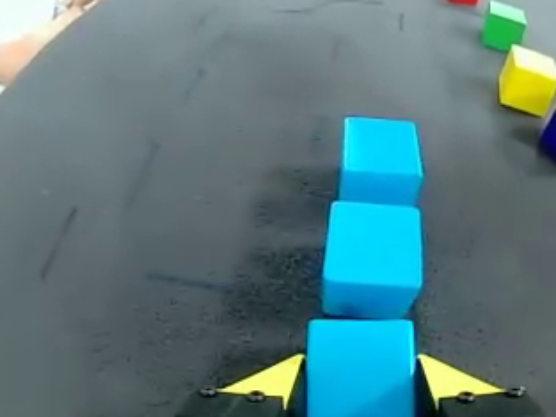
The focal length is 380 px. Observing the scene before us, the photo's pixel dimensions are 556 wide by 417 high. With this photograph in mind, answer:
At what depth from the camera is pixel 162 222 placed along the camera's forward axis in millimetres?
164

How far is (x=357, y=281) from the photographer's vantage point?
108mm

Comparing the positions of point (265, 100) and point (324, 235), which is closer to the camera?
point (324, 235)

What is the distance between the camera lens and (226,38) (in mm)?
259

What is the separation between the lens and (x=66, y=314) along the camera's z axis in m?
0.14

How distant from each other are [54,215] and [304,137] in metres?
0.14

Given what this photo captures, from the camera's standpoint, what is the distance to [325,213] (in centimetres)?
15.9

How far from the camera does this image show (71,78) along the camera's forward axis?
0.838ft

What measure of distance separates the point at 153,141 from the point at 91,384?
0.13 m

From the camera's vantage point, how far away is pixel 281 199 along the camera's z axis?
16.5 cm

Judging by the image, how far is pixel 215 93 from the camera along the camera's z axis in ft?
0.71

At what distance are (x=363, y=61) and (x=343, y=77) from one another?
24mm

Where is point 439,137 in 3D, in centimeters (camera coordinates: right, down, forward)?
(8.4, -3.8, 18.1)

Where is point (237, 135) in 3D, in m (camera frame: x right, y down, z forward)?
(-0.022, -0.038, 0.192)

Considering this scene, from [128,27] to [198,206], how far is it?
23.4cm

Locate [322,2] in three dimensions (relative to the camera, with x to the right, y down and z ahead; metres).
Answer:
(0.030, -0.179, 0.289)

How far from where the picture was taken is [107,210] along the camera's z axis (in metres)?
0.17

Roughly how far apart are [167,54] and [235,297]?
0.20m

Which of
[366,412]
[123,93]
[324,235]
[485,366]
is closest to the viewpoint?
[366,412]

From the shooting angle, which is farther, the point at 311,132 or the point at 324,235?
the point at 311,132

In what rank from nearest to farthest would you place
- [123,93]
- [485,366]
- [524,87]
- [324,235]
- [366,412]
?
1. [366,412]
2. [485,366]
3. [324,235]
4. [524,87]
5. [123,93]

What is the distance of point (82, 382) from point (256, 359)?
7.4 centimetres

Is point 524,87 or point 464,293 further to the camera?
point 524,87
